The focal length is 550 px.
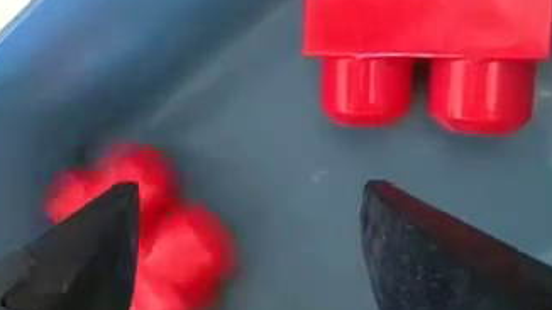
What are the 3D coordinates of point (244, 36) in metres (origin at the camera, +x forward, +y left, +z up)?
(0.198, 0.012, 0.044)

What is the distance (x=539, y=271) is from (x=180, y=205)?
5.55 inches

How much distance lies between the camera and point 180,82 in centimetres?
20.5

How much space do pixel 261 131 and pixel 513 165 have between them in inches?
3.17

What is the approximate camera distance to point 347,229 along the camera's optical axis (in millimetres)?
190

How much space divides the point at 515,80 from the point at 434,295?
0.281ft

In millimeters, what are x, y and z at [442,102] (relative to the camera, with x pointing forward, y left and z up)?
(155, -45, 15)

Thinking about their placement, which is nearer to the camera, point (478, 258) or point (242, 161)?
point (478, 258)

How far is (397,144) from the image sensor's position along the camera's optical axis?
183 mm

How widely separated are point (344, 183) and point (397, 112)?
37 millimetres

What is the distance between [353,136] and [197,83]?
0.204ft

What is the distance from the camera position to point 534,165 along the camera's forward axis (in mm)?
170

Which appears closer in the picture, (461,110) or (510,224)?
(461,110)

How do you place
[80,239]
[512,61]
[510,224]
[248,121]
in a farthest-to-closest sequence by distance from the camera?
[248,121] → [510,224] → [512,61] → [80,239]

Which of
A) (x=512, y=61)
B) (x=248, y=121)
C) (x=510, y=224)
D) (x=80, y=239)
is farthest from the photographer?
(x=248, y=121)

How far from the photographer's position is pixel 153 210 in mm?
184

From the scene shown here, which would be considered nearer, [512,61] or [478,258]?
[478,258]

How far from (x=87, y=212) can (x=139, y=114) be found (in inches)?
5.11

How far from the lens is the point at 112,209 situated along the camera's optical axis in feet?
0.29

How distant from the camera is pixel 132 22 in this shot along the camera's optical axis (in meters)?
0.16

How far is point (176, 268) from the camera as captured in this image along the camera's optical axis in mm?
181

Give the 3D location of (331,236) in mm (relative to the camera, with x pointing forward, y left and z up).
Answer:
(192, -18, -27)

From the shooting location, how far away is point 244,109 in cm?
20.1
